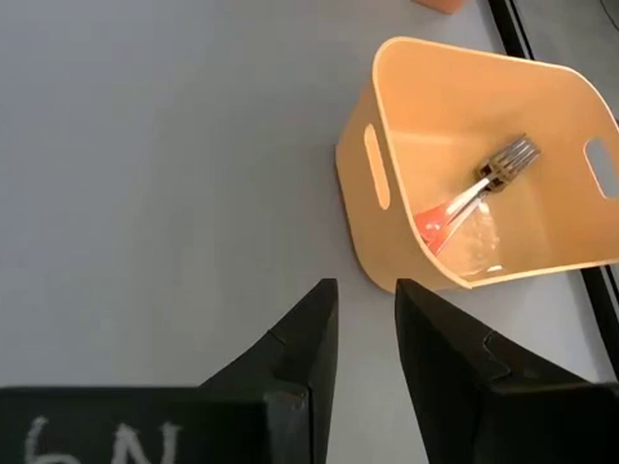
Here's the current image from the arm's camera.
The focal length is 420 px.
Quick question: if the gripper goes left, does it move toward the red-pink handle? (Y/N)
N

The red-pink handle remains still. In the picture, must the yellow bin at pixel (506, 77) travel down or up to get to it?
down

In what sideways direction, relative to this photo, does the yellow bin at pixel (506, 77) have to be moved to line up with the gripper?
left

